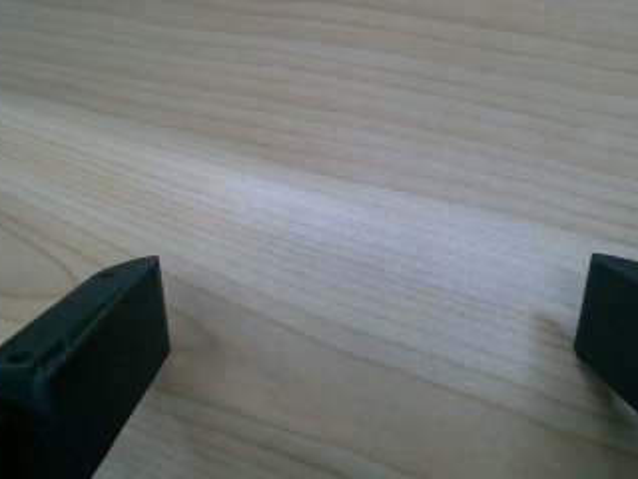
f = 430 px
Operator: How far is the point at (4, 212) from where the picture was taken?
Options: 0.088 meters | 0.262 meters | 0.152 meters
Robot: 0.152 meters
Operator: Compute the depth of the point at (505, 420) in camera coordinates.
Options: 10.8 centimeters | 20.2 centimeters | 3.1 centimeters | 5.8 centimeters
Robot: 10.8 centimeters
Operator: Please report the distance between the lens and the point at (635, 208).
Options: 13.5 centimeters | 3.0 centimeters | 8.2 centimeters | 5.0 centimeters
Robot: 13.5 centimeters
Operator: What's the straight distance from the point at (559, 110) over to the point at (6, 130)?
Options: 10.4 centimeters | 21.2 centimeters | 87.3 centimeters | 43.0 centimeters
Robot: 21.2 centimeters
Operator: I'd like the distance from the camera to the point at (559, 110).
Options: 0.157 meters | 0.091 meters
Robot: 0.157 meters
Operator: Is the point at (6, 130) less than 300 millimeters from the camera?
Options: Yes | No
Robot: Yes
